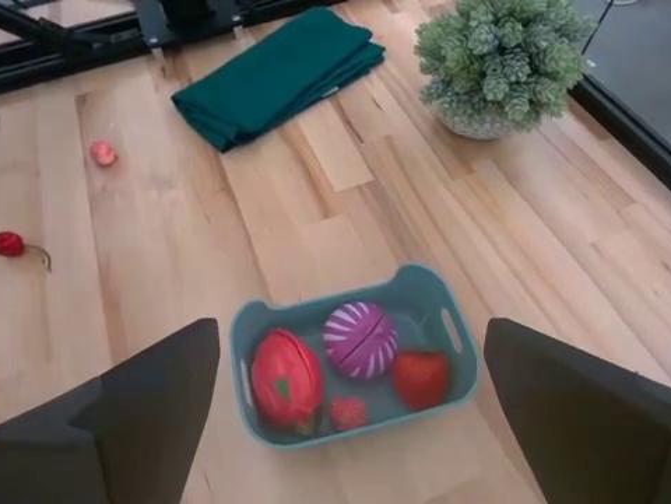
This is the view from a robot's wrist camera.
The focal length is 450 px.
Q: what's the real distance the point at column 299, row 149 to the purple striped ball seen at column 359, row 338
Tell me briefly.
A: About 23.6 centimeters.
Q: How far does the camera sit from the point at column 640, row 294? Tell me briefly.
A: It's roughly 38.2 centimeters from the lens.
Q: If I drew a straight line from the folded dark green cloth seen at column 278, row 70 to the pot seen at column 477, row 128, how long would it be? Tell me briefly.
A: It comes to 23.4 centimeters.
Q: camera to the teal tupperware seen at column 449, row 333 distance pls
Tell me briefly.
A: Approximately 32.2 centimeters.
